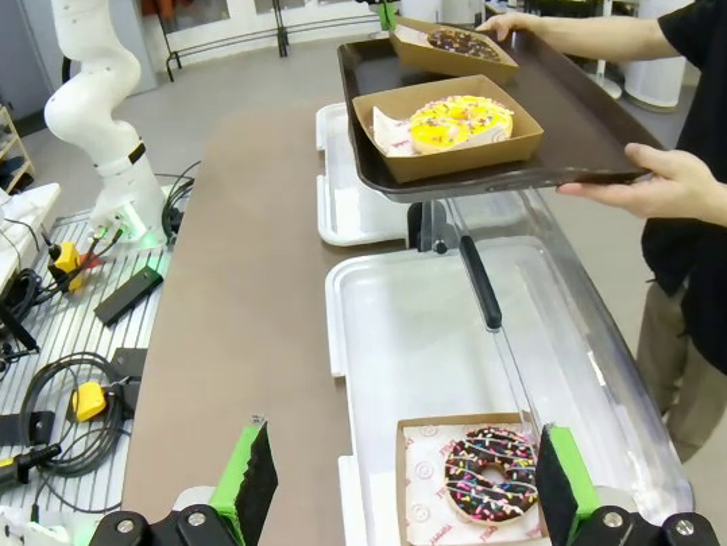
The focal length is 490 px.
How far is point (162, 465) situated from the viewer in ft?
1.600

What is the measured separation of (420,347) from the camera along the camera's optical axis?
0.562m

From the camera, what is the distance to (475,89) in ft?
1.632

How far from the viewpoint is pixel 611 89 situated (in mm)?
2814

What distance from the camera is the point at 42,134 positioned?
3699mm

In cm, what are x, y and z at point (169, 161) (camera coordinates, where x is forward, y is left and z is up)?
(269.4, 114.5, 66.8)

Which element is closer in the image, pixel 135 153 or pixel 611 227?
pixel 135 153

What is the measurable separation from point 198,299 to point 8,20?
448.6cm

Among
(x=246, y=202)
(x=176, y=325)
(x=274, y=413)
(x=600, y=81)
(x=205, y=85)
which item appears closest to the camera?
(x=274, y=413)

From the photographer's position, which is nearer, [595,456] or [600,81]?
[595,456]

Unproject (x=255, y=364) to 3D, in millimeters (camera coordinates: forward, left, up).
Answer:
(578, 132, -110)

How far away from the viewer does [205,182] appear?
892 mm

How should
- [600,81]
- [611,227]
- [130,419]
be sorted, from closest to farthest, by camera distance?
[130,419], [611,227], [600,81]

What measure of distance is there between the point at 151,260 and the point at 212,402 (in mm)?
536

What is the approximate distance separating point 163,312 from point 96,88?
1.549 ft

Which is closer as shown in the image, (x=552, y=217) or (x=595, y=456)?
(x=595, y=456)

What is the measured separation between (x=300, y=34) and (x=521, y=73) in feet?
12.702

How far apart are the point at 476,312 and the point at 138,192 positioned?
761 mm

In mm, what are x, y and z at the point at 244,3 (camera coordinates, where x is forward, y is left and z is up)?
(3661, 1019, 2303)

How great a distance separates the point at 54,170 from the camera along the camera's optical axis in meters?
3.062

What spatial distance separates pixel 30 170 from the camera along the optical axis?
2.984 m

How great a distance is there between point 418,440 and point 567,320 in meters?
0.238

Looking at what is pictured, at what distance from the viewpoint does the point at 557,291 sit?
0.591 metres
